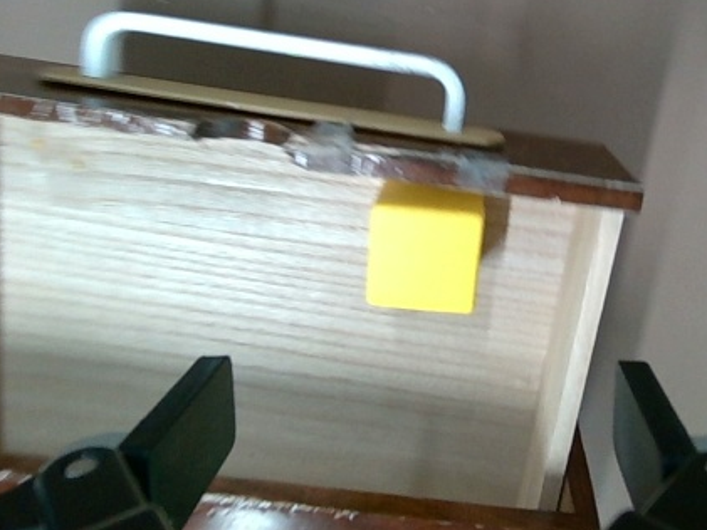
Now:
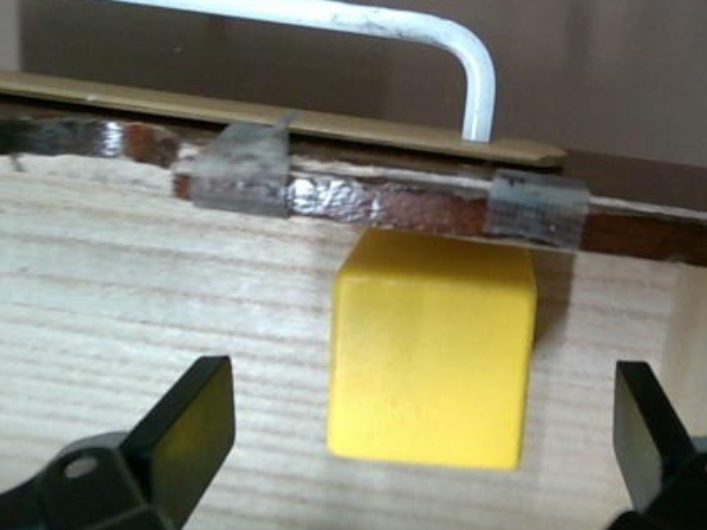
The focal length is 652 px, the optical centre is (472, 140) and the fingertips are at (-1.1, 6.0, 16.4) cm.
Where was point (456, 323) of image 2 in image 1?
[439, 237]
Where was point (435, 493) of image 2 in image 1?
[424, 341]
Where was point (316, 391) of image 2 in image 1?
[350, 278]
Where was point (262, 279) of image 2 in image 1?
[319, 208]
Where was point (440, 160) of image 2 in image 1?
[432, 143]
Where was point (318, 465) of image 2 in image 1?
[351, 324]
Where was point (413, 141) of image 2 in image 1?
[416, 131]
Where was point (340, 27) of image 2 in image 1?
[375, 66]
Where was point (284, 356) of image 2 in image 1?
[331, 256]
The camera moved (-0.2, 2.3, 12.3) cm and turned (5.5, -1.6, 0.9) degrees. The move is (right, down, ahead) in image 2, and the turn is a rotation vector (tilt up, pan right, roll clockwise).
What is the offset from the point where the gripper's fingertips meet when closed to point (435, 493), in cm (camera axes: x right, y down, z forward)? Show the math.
Same point in image 1: (424, 341)
Lens distortion: small
Without the rotation = (424, 341) rotated by (-5.5, 1.6, -0.9) degrees = (445, 412)
Parallax in y = 412 - 493 = -81 px
Pixels from centre = 412 - 140 = 272 px
Depth = (focal length * move down - pixels from centre * move ahead) / parallax = (652 * 2.3 - 272 * 12.3) / (-81) = (1499.6 - 3345.6) / (-81) = -1846 / (-81) = 22.8 cm
Right of the camera ~ -1.3 cm
Down from the camera ~ 12.5 cm
From the fingertips = (right, down, depth) - fingertips = (-1.3, 12.5, 22.8) - (-1.1, 6.0, 16.4) = (-0.2, 6.5, 6.4) cm
Is that point where the fingertips would close? no
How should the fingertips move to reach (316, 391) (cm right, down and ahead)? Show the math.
Same point in image 1: (350, 278)
Lens distortion: small
Without the rotation = (350, 278) rotated by (-5.5, 1.6, -0.9) degrees = (369, 346)
Parallax in x = 369 - 316 = 53 px
Pixels from centre = 369 - 472 = -103 px
Depth = (focal length * move right - pixels from centre * move ahead) / parallax = (652 * (-0.2) - (-103) * 12.3) / 53 = (-130.4 - (-1266.9)) / 53 = 1136.5 / 53 = 21.4 cm
Right of the camera = (x - centre x) * depth / focal length = (316 - 472) * 21.4 / 652 = -5.1 cm
Down from the camera = (y - centre y) * depth / focal length = (391 - 140) * 21.4 / 652 = 8.2 cm
From the fingertips = (right, down, depth) - fingertips = (-5.1, 8.2, 21.4) - (-1.1, 6.0, 16.4) = (-4.0, 2.2, 5.0) cm
Is that point where the fingertips would close? no
